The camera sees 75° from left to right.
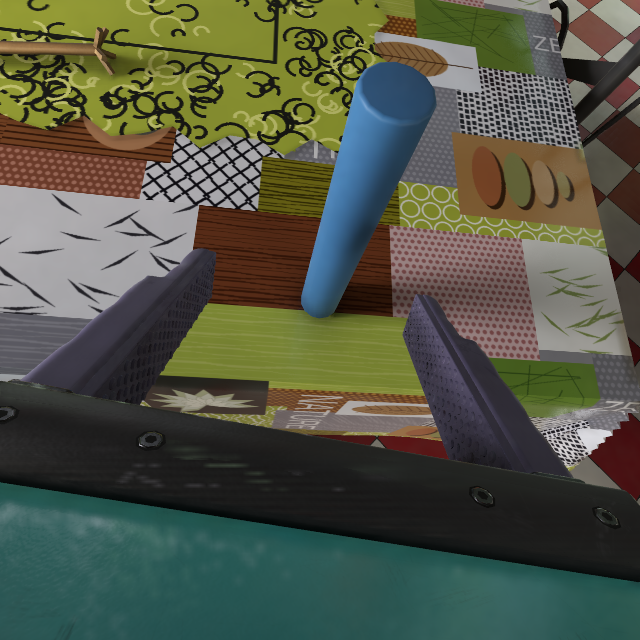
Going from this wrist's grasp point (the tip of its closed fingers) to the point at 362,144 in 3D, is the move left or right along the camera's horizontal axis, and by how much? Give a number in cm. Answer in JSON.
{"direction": "right", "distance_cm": 2.0}

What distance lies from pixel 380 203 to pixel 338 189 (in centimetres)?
2.1

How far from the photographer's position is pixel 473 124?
1.439 feet

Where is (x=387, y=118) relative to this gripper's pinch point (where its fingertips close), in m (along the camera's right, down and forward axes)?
(0.027, -0.059, -0.060)

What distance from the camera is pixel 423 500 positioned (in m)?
0.07

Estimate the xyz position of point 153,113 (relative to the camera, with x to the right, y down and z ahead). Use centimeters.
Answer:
(-15.4, -19.0, 38.3)

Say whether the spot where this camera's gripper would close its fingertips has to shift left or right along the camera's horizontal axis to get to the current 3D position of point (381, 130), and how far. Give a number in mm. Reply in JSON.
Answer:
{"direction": "right", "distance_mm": 26}

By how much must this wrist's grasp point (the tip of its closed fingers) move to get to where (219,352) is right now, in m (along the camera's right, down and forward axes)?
(-0.074, 0.038, 0.112)

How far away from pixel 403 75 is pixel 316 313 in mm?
199

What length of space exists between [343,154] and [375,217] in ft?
0.13

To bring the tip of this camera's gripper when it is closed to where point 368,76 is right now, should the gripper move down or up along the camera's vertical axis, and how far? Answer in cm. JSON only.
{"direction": "up", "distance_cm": 7.7}

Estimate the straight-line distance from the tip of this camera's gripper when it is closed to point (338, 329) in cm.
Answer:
13.5

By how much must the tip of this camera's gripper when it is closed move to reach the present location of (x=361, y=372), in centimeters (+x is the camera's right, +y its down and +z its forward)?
(3.6, 5.4, 12.3)

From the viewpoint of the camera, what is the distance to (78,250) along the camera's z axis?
1.086ft

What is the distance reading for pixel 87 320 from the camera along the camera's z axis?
314 mm

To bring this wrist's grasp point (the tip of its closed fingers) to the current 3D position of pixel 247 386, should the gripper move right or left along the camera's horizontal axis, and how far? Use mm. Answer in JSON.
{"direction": "left", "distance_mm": 53}

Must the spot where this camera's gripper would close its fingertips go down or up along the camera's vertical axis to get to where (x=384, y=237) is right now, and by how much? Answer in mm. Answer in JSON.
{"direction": "up", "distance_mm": 62}

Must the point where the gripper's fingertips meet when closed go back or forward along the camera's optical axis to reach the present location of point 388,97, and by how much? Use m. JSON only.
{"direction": "back", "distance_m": 0.057}

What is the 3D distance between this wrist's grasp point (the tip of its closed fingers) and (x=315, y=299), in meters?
0.10

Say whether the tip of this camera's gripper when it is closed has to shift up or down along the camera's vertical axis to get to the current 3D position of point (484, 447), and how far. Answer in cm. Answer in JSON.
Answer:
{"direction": "down", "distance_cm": 4.8}
